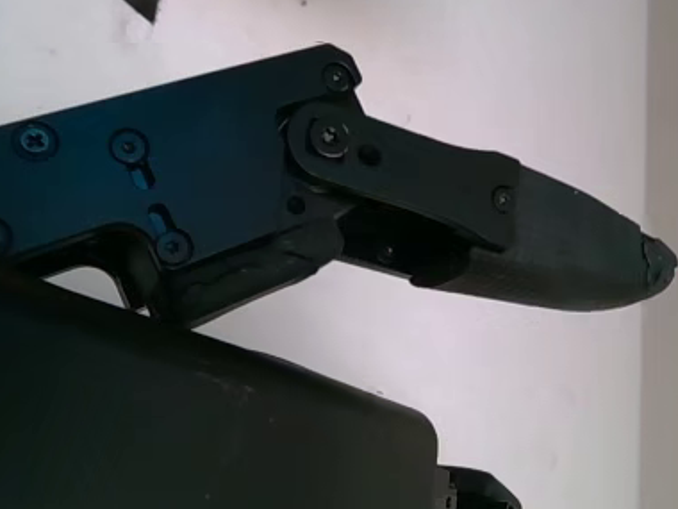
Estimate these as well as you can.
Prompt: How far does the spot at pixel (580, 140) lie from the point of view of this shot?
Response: That's 54.7 centimetres.

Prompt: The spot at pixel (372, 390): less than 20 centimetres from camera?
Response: No

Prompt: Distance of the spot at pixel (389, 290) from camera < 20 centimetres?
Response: No

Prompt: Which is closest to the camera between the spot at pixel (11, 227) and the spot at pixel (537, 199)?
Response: The spot at pixel (11, 227) is nearer.

